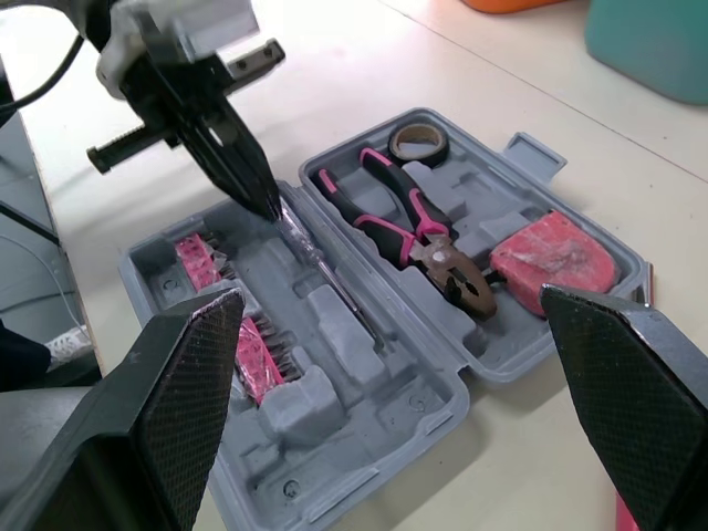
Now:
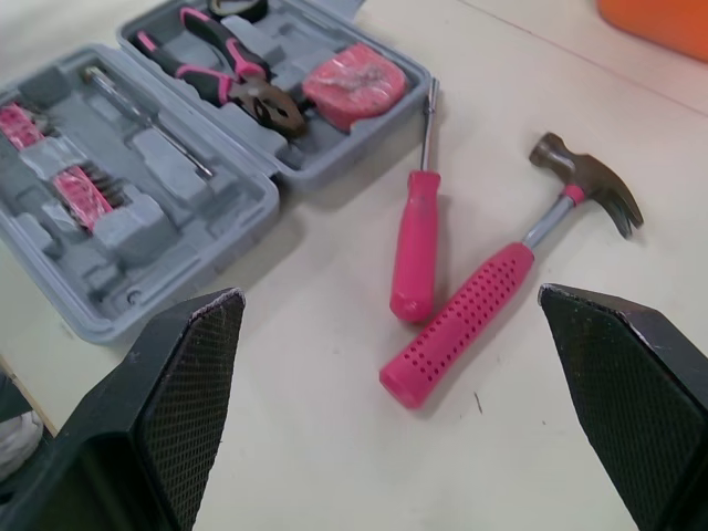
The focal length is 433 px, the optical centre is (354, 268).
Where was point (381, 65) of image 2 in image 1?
[584, 244]
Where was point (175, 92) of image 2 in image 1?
[354, 245]
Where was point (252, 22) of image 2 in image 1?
[432, 168]
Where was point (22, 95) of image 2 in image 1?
[205, 226]
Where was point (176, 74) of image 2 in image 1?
[355, 223]
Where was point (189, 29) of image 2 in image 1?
[367, 168]
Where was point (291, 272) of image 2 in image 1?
[474, 497]
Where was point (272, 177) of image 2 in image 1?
[460, 371]
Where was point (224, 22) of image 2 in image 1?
[405, 168]
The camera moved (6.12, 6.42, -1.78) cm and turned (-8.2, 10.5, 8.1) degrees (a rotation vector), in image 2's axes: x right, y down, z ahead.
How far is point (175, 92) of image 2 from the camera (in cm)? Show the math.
In image 1: (354, 245)
Lens distortion: small
With the camera's turn undone = (354, 245) rotated by (8.2, -10.5, -8.1) degrees = (265, 187)
Disparity in y = 187 − 92 = 95 px
Pixels from centre = 187 − 268 = -81 px
Depth = (focal length × move down − pixels from centre × move ahead) ÷ disparity = (433 × 6.42 − (-81) × (-1.78)) ÷ 95 = (2779.86 − 144.18) ÷ 95 = 2635.68 ÷ 95 = 27.7 cm
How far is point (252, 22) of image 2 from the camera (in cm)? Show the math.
In image 1: (432, 168)
Lens distortion: small
With the camera's turn undone = (432, 168) rotated by (8.2, -10.5, -8.1) degrees = (334, 97)
Disparity in x = 334 − 252 = 82 px
Pixels from centre = 334 − 354 = -20 px
Depth = (focal length × move right − pixels from centre × move ahead) ÷ disparity = (433 × 6.12 − (-20) × (-1.78)) ÷ 82 = (2649.96 − 35.6) ÷ 82 = 2614.36 ÷ 82 = 31.9 cm
